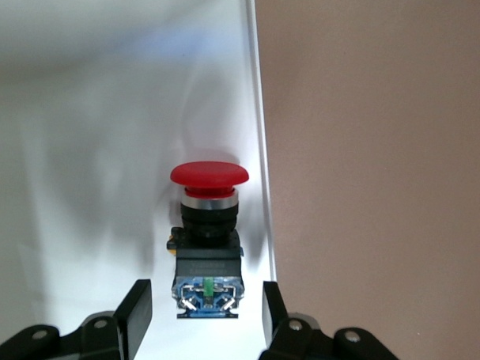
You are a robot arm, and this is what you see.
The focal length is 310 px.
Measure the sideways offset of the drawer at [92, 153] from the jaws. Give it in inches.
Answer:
left: 2.6 in
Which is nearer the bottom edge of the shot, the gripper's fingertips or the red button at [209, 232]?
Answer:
the gripper's fingertips
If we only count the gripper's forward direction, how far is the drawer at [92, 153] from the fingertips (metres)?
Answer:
approximately 0.017 m
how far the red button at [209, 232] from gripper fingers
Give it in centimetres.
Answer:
approximately 3.9 cm
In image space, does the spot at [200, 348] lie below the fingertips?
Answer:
yes
